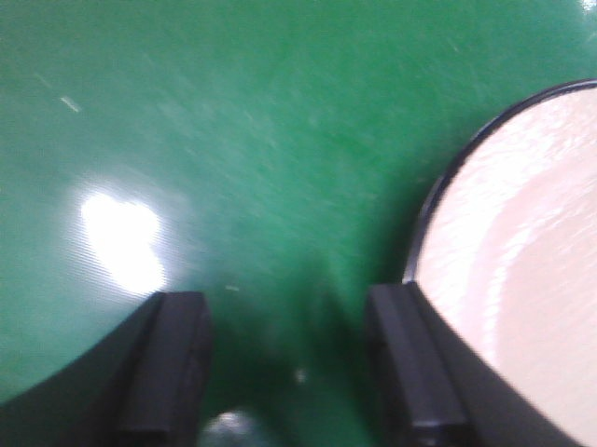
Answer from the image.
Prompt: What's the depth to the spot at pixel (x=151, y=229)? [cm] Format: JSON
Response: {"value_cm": 20.0}

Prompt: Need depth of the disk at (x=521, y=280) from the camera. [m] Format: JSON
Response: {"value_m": 0.215}

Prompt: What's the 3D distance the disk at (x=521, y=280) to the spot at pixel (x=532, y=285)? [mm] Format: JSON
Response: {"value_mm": 6}

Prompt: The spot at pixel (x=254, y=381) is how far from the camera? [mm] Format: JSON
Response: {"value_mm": 194}

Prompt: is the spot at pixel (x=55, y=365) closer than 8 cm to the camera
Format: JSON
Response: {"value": false}

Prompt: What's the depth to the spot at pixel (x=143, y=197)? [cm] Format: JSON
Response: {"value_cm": 20.3}

